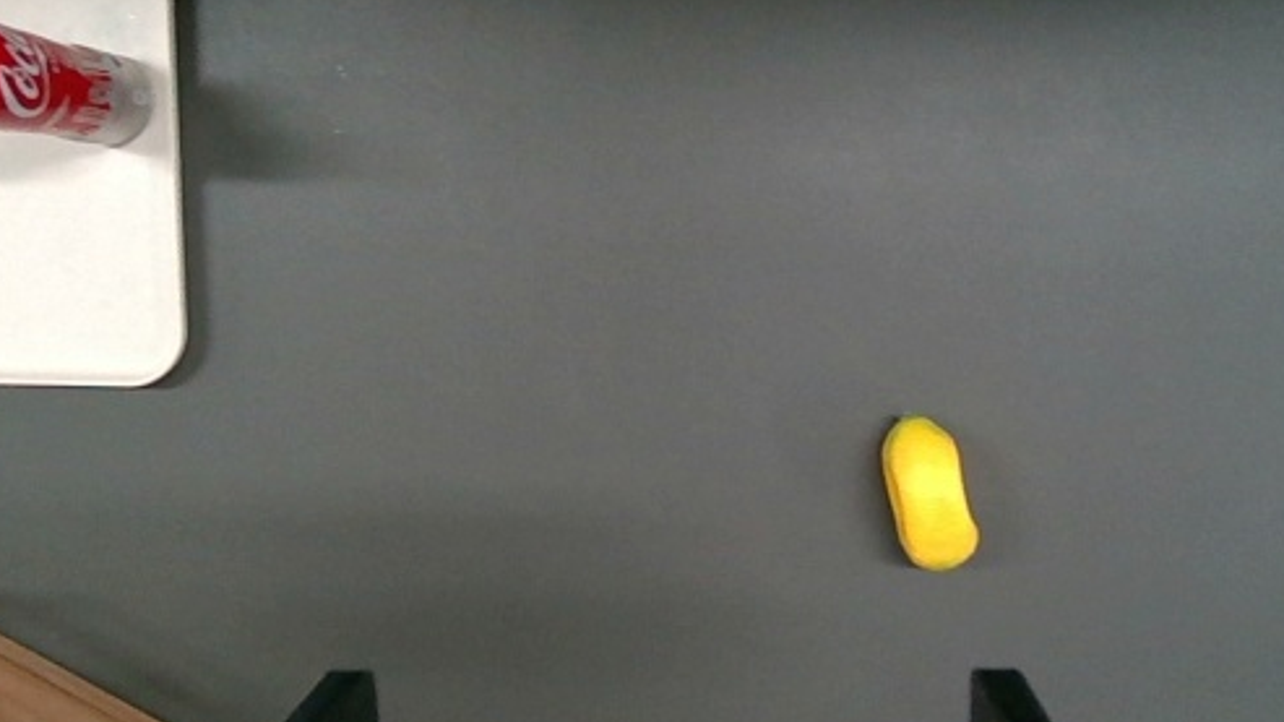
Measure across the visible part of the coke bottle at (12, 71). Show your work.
Real size ≈ 4.8 cm
Endpoints: (3, 128), (20, 30)
Apparent size = √((20 − 3)² + (128 − 30)²) = 99 px
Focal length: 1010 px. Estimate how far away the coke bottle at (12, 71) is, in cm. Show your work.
Distance = focal length × real size / apparent size = 1010 × 4.8 / 99 = 49.0 cm
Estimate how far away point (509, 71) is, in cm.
57.2
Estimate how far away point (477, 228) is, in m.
0.582
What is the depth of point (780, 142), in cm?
57.2
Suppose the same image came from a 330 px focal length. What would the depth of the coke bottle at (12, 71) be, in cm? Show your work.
Distance = focal length × real size / apparent size = 330 × 4.8 / 99 = 16.0 cm
